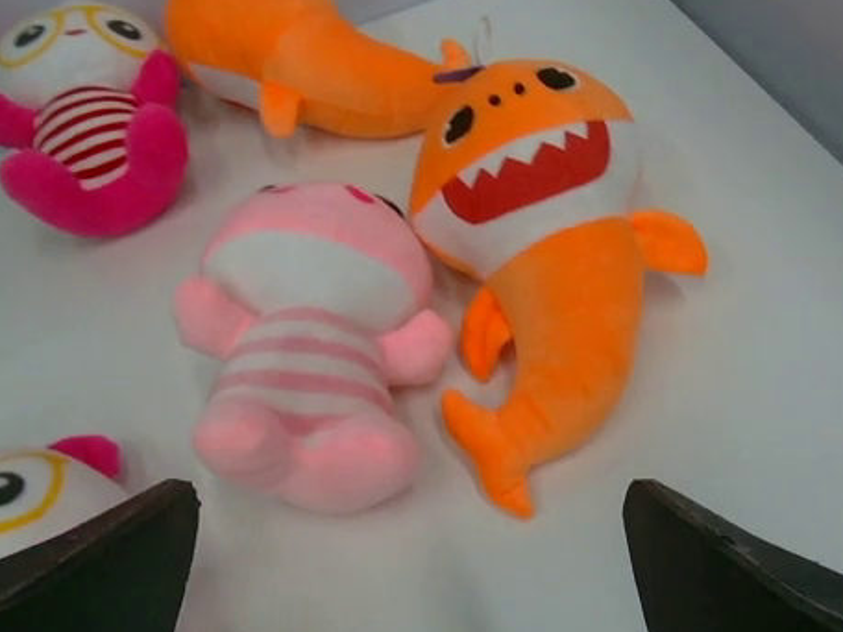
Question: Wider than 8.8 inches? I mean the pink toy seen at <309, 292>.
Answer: no

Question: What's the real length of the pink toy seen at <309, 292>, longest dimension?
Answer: Roughly 6.3 inches at its longest.

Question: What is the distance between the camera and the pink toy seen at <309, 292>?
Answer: I'd say 13.2 inches.

